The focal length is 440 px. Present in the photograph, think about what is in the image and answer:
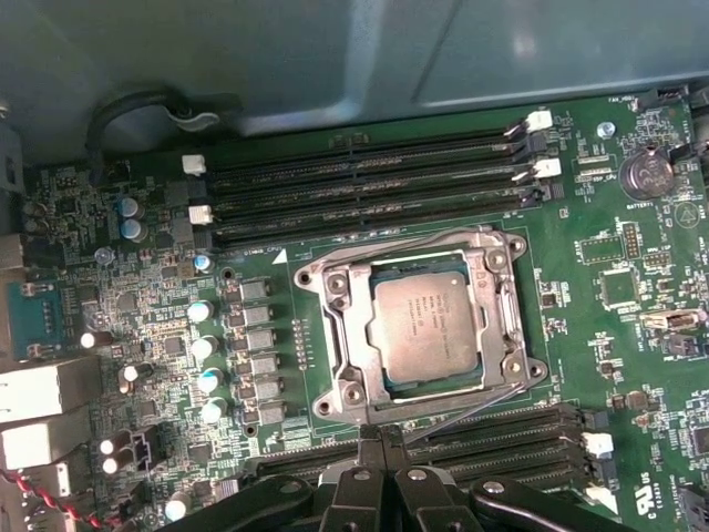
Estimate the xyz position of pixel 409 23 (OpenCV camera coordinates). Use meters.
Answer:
(0.016, -0.073, 0.128)

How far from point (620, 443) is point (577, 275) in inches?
3.04

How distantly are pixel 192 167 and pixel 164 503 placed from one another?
13.7 cm

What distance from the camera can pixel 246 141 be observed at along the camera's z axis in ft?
0.620

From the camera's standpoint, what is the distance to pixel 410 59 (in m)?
0.148

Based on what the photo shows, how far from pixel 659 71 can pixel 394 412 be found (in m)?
0.188

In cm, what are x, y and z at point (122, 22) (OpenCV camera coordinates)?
(-6.0, -6.4, 11.2)

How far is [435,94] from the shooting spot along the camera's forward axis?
179 mm

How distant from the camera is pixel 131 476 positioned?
0.178m

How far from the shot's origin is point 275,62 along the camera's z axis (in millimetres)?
144

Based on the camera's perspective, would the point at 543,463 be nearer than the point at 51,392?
No

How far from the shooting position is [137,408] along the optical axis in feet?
0.591

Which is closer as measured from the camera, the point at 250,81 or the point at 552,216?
the point at 250,81

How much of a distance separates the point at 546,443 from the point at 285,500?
0.136 metres

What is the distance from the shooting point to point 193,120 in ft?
0.540

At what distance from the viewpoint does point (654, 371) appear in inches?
7.71

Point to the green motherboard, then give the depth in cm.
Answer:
(620, 287), 19.7 cm

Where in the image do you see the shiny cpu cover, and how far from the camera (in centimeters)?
(340, 331), 18.2 centimeters
